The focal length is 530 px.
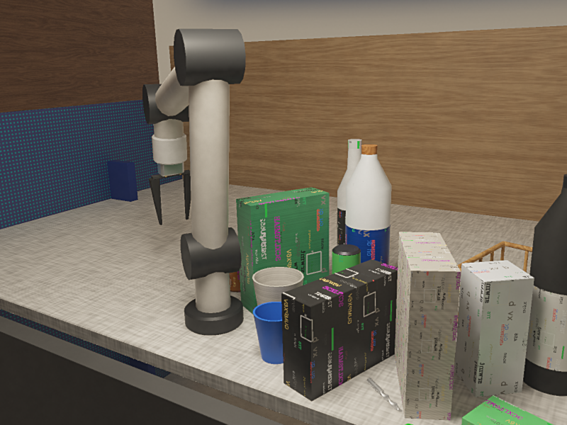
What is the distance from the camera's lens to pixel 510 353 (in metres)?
0.751

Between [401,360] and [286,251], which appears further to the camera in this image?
[286,251]

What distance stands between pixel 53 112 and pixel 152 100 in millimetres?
798

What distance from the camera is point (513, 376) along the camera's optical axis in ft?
2.502

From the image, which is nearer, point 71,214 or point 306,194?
point 306,194

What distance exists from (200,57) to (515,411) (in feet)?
2.107

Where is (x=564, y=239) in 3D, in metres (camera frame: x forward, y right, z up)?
(0.707, 0.371, -0.035)

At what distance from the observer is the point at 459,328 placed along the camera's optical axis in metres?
0.801

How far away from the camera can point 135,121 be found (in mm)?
2030

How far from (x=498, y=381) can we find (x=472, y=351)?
0.056 m

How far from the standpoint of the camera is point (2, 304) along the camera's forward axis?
1.141 meters

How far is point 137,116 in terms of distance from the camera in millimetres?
2036

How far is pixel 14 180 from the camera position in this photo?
1.647 m

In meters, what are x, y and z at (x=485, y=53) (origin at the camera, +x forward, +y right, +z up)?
(1.543, 0.582, 0.459)

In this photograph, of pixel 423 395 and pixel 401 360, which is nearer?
pixel 423 395

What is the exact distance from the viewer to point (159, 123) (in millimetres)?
1137

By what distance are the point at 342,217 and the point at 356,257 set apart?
9.04 inches
